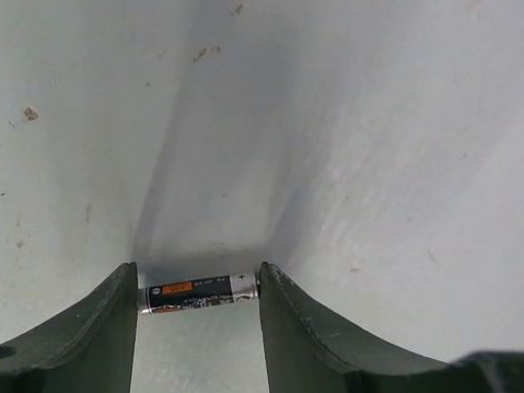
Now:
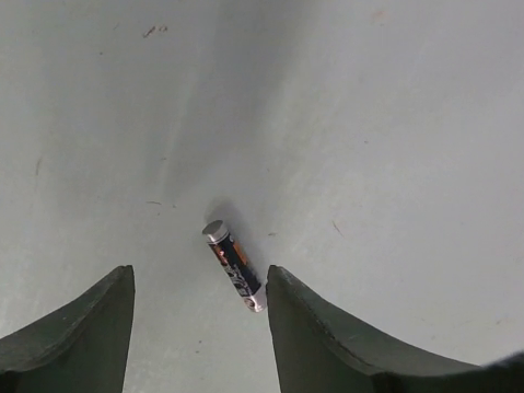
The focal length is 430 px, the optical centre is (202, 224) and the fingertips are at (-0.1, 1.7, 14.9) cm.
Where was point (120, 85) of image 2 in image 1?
[171, 117]
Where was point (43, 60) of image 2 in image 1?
[85, 98]
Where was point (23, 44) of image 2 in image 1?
[63, 83]
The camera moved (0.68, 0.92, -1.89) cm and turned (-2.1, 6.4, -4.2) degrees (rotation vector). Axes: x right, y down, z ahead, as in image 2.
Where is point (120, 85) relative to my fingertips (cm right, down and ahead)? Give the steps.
Same point in image 1: (171, 117)
Lens distortion: small
Without the rotation = (171, 117) rotated by (2.1, -6.4, 4.2) degrees = (130, 95)
Shift in x = 130 - 120 = 10 px
Pixels from centre = 130 - 202 = -72 px
Depth = (focal length × move right - pixels from centre × move ahead) / shift = (430 × 0.68 - (-72) × (-1.89)) / 10 = (292.4 - 136.08) / 10 = 156.32 / 10 = 15.6 cm
Right of the camera = (x - centre x) × depth / focal length = (120 - 202) × 15.6 / 430 = -3.0 cm
Down from the camera = (y - centre y) × depth / focal length = (85 - 224) × 15.6 / 430 = -5.0 cm
From the fingertips = (right, down, depth) - fingertips = (-3.0, -5.0, 15.6) - (-0.1, 1.7, 14.9) = (-2.9, -6.7, 0.7) cm
Between the fingers? no
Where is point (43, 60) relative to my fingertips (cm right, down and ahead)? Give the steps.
Same point in image 1: (85, 98)
Lens distortion: small
Without the rotation = (85, 98) rotated by (2.1, -6.4, 4.2) degrees = (41, 65)
Shift in y = 65 - 60 = 5 px, too small to triangulate
Depth ≈ 14.4 cm
Right of the camera = (x - centre x) × depth / focal length = (43 - 202) × 14.4 / 430 = -5.3 cm
Down from the camera = (y - centre y) × depth / focal length = (60 - 224) × 14.4 / 430 = -5.5 cm
From the fingertips = (right, down, depth) - fingertips = (-5.3, -5.5, 14.4) - (-0.1, 1.7, 14.9) = (-5.2, -7.2, -0.5) cm
Between the fingers? no
